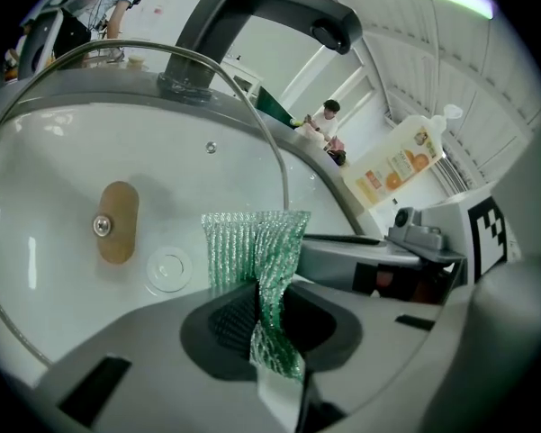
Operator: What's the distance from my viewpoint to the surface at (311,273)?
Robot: About 9.2cm
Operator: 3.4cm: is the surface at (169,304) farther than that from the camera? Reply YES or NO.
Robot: YES
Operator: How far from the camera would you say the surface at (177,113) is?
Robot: About 9.0cm
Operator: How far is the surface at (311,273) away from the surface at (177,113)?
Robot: About 17.7cm
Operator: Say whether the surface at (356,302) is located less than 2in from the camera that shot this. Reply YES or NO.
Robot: NO
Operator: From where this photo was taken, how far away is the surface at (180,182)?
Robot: About 13.5cm
